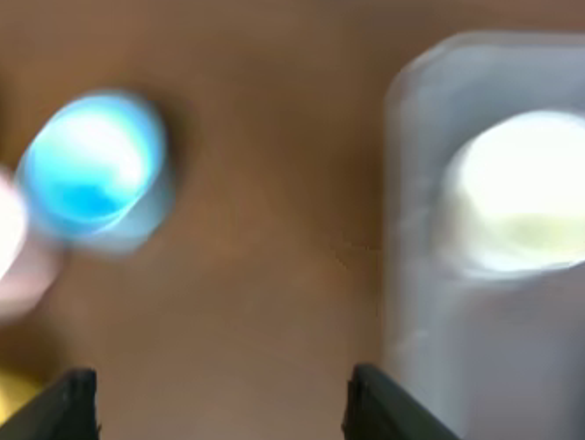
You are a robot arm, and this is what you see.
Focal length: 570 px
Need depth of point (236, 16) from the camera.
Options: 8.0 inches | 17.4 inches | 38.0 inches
17.4 inches
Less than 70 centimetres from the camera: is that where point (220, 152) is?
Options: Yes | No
Yes
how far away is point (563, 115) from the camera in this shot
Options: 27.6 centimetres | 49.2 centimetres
27.6 centimetres
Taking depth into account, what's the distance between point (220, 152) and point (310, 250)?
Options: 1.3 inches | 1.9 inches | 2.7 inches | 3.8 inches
3.8 inches
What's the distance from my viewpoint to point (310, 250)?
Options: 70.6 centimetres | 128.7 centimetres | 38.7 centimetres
38.7 centimetres
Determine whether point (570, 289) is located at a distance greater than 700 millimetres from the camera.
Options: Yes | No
No
